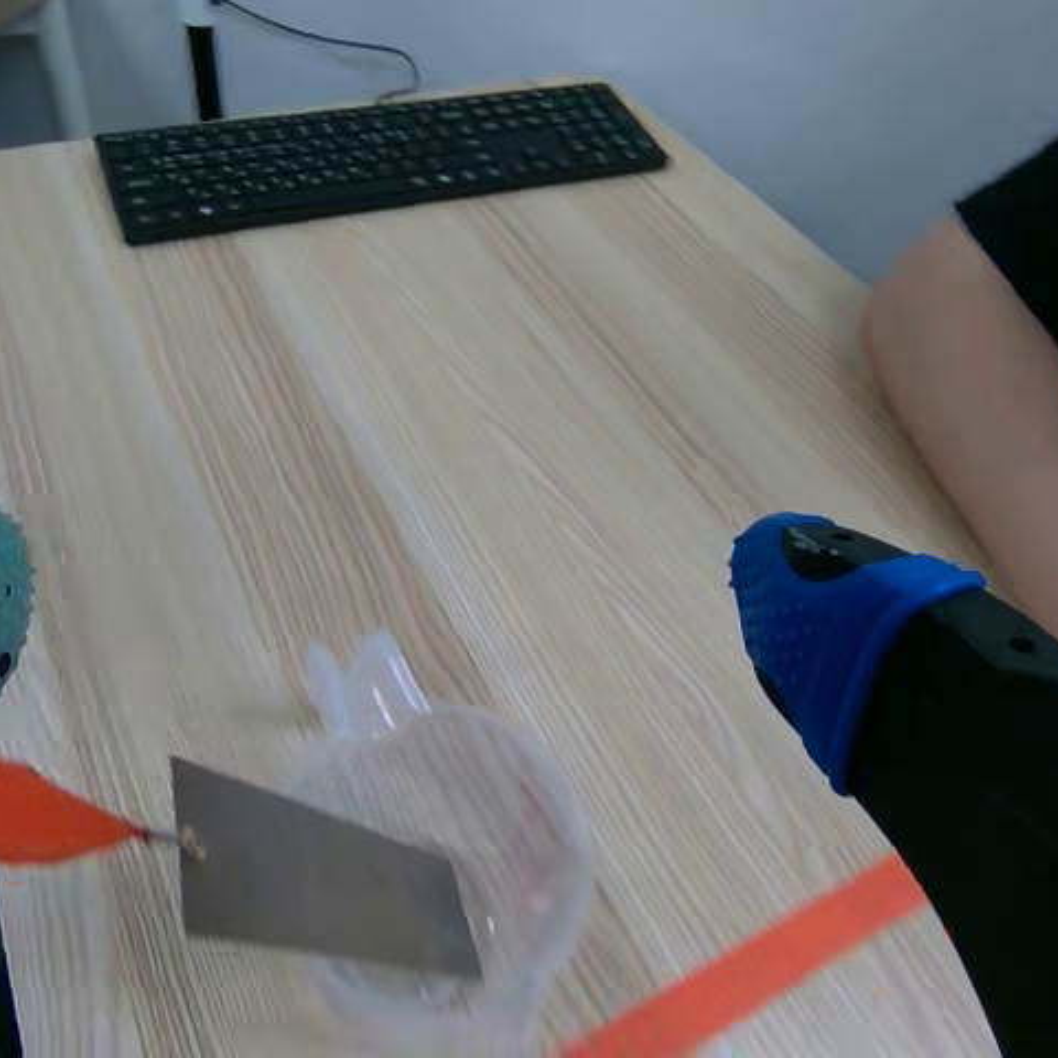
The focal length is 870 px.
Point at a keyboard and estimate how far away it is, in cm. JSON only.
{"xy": [384, 150], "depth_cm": 62.5}
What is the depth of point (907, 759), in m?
0.085
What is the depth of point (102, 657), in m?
0.368
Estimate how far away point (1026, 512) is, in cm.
42.6
